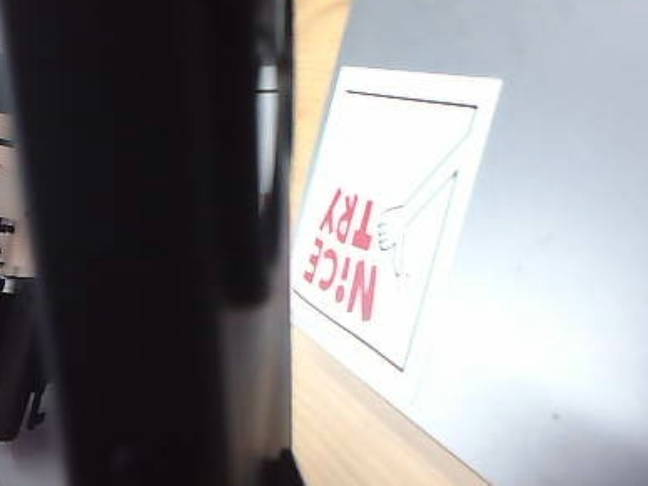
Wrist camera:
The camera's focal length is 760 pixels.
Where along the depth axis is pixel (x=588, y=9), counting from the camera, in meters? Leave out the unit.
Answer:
0.176
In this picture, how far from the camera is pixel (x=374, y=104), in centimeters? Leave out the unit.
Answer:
25.3
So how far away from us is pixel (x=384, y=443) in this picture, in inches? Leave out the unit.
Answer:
10.0
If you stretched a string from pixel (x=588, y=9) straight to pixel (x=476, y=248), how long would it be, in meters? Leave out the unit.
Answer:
0.064
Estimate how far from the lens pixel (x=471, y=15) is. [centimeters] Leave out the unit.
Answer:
21.4
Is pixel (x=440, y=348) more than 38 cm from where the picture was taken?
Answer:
no
